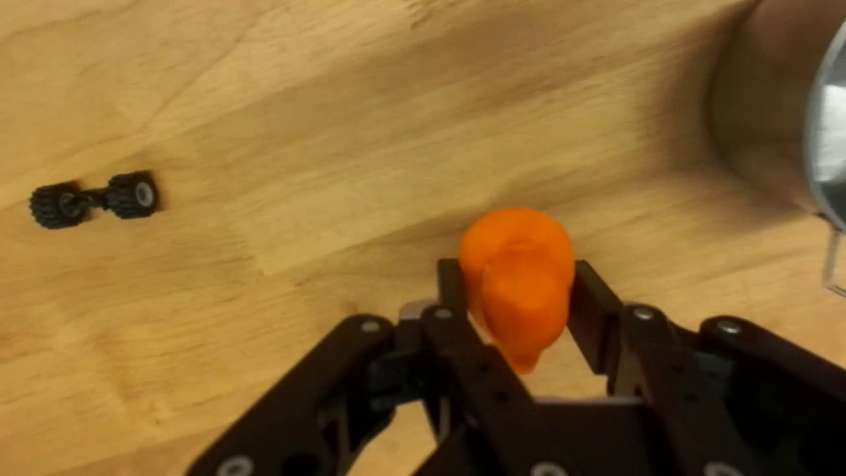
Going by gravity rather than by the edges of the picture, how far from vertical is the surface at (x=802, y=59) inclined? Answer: about 8°
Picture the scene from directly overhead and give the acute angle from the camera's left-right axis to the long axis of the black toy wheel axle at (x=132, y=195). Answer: about 8°
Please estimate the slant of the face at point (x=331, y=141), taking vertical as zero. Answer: about 90°
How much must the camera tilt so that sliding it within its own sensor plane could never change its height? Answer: about 22°
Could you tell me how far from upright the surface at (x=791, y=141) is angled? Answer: about 4°
